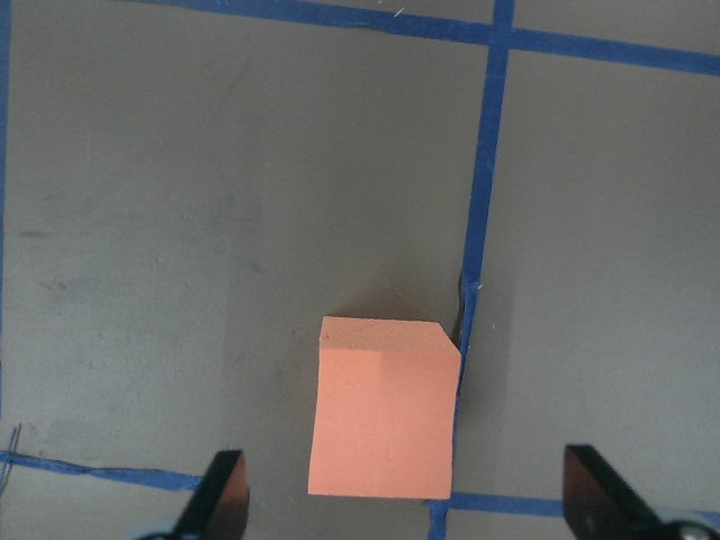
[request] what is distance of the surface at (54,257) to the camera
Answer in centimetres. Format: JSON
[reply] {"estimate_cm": 25.6}
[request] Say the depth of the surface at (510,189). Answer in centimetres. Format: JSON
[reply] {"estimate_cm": 25.8}
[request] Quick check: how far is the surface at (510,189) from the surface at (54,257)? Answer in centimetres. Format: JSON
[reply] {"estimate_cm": 22.7}
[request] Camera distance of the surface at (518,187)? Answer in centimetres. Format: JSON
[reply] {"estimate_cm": 25.8}
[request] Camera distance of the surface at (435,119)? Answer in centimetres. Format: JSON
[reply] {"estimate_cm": 25.2}
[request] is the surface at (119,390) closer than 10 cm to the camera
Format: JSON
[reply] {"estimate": false}
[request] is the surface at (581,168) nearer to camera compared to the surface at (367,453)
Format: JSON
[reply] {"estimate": false}
